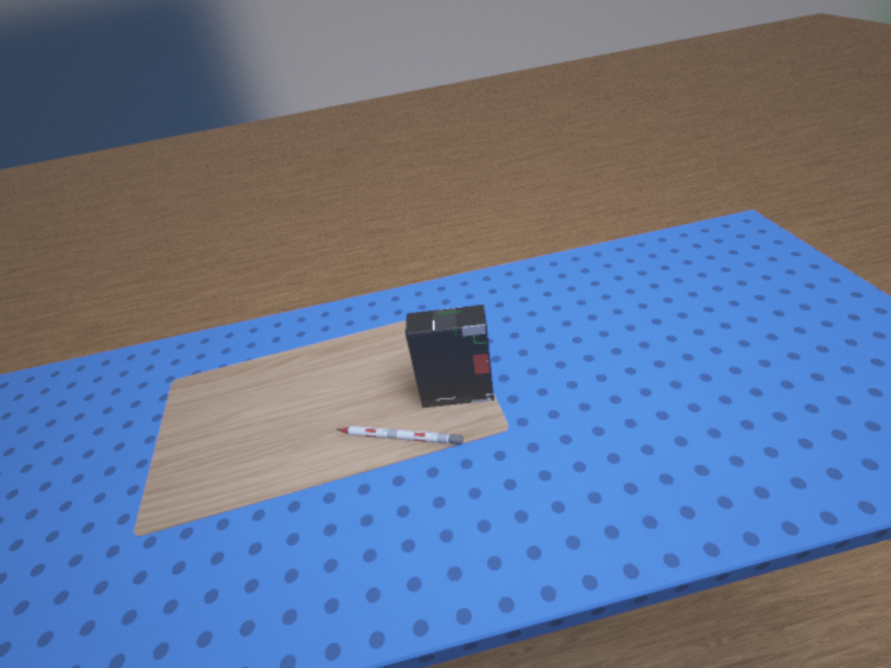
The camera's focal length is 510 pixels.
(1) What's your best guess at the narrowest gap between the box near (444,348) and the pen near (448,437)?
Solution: 4cm.
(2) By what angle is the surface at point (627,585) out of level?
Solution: 0 degrees.
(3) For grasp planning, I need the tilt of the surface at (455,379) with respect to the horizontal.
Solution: 90 degrees.
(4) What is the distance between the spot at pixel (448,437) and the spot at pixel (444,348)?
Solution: 9cm.
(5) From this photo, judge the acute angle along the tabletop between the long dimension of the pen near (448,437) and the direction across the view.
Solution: 12 degrees.
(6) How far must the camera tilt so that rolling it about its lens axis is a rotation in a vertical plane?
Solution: 39 degrees.
